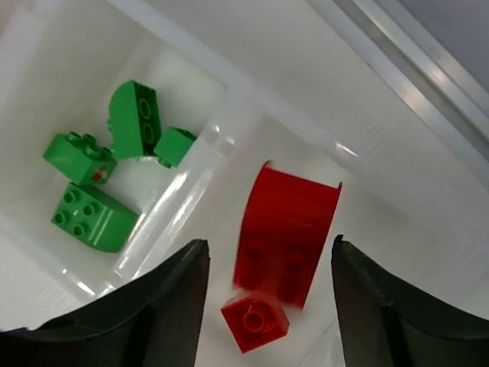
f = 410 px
Q1. Depth reading at the green brick located at 92,217, in cm? Use a full sentence.
A1. From where the picture was taken, the green brick located at 92,217 is about 26.5 cm away.

Q2. Are the gripper fingertips closer than 7.1 cm to the small red lego located at 257,320? True or false?
A2. False.

Q3. How much space is there between your fingertips and the translucent white tray located at 72,35, in cm? Use a full sentence.
A3. The translucent white tray located at 72,35 sits 16.8 cm from the gripper's fingertips.

Q4. what sideways move puts the gripper in line with the green brick located at 92,217, in cm? Use a full sentence.
A4. With respect to the gripper tips, the lateral displacement of the green brick located at 92,217 is 11.6 cm left.

Q5. How far are the gripper fingertips from the large red lego located at 289,212, in cm? Reply in plain English.
A5. Straight-line range from the fingertips to the large red lego located at 289,212: 1.6 cm.

